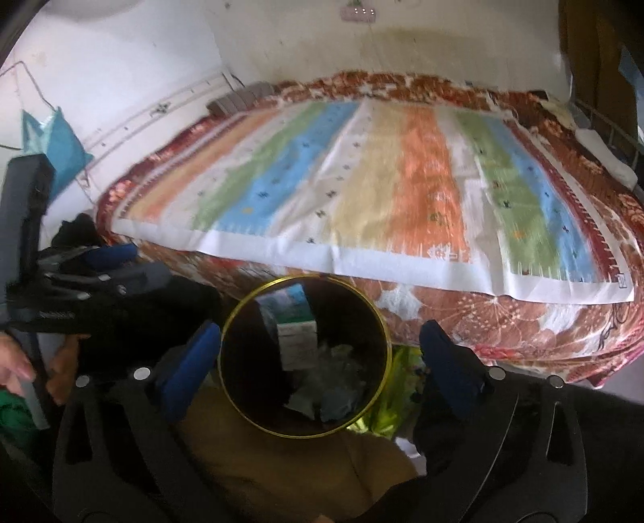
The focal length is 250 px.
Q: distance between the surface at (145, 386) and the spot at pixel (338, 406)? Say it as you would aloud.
forty centimetres
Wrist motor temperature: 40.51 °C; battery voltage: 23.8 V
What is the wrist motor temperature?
The wrist motor temperature is 40.51 °C.
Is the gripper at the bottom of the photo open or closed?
It is open, with its two jaws spread wide apart.
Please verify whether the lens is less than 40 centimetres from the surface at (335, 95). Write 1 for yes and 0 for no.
0
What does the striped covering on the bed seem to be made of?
It seems to be made of woven fabric.
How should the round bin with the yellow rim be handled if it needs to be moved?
Hold it by the rim and keep it upright so the things inside don't spill out.
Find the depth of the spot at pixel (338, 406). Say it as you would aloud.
thirty-eight centimetres
